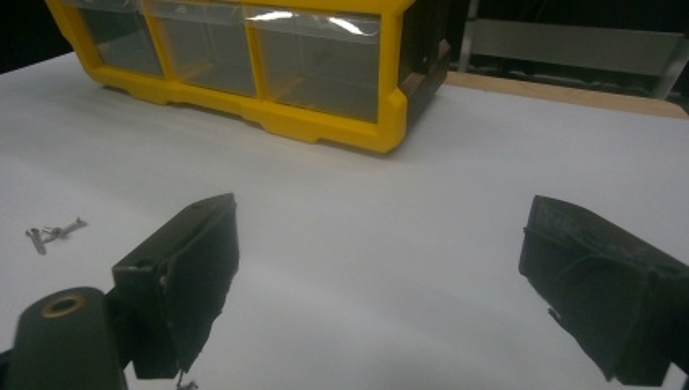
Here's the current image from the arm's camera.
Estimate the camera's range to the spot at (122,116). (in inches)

approximately 14.4 in

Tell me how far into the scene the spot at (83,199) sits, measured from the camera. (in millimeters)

approximately 263 mm

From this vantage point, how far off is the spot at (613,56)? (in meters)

approximately 1.309 m

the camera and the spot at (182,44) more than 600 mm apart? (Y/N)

N

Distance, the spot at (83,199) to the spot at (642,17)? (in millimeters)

approximately 1656 mm

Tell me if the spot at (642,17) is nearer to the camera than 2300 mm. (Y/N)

Y

